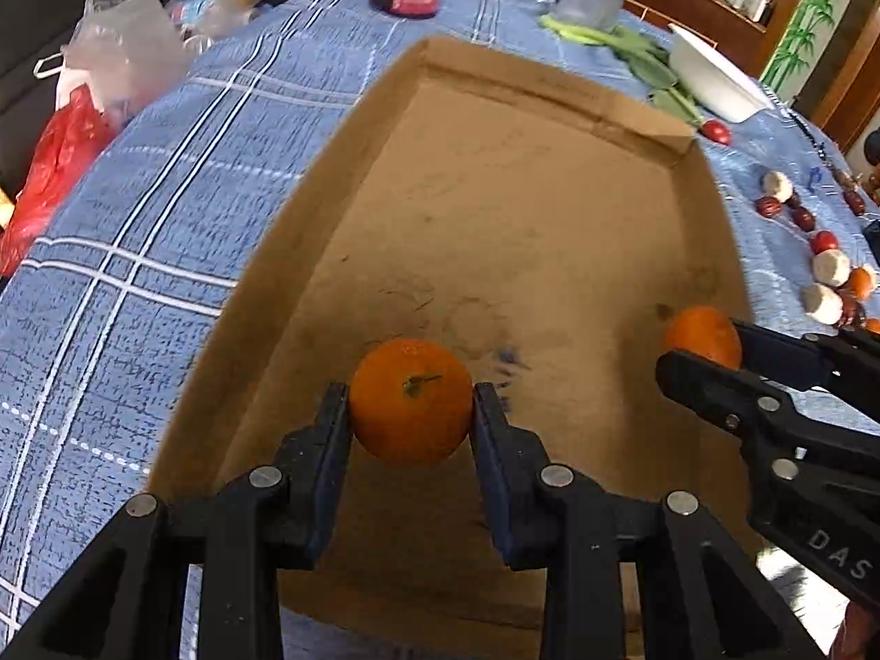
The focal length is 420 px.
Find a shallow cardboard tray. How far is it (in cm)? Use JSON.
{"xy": [524, 110], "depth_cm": 27.0}
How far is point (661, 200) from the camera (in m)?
0.24
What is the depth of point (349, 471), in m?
0.14
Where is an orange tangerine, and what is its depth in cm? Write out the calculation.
Position in the image: (412, 401)
Edges: (411, 338), (411, 463)
Size in pixels = 463 - 338 = 125 px
True size ≈ 3.3 cm
Depth = focal length · true size / size in pixels = 420 · 3.3 / 125 = 11.1 cm
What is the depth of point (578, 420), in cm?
15.3
